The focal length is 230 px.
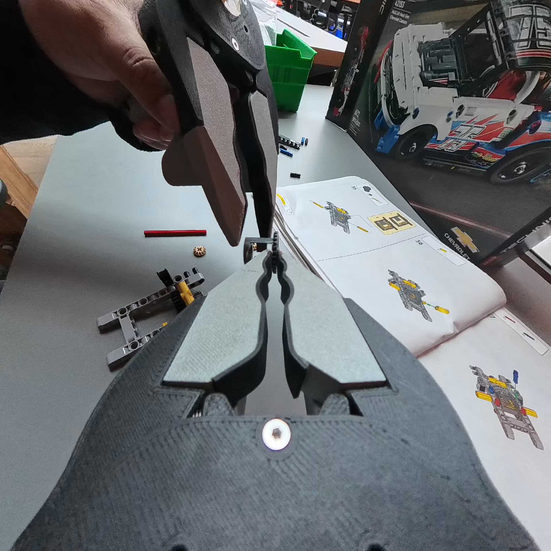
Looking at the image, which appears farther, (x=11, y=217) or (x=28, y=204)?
(x=28, y=204)

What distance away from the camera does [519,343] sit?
0.760 ft

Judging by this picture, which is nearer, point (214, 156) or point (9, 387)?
point (214, 156)

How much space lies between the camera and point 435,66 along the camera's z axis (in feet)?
1.014

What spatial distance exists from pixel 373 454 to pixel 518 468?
0.718 ft

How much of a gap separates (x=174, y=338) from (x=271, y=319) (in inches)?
5.46

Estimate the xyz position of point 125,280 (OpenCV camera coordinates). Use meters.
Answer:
(-0.137, 0.005, 0.211)

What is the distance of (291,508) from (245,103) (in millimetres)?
188

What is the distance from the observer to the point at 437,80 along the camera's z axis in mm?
309

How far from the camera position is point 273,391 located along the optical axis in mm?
176

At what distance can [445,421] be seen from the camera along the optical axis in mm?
56

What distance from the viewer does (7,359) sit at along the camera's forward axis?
0.161 meters

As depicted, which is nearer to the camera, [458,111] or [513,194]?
[513,194]

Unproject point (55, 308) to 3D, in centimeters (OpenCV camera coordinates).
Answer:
(-17.8, 2.7, 18.7)

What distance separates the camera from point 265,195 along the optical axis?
160mm

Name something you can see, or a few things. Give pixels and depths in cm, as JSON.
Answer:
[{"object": "green bin", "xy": [286, 68], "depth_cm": 44.7}, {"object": "open instruction booklet", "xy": [387, 253], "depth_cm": 28.1}, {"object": "yellow connector", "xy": [185, 293], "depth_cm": 18.7}, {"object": "red axle", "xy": [175, 232], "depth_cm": 25.0}, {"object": "tan bevel gear", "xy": [199, 251], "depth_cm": 24.0}, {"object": "small dark grey gear housing", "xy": [249, 246], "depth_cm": 15.6}]

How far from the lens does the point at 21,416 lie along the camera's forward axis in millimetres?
144

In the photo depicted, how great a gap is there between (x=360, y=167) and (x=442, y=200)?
0.153 meters
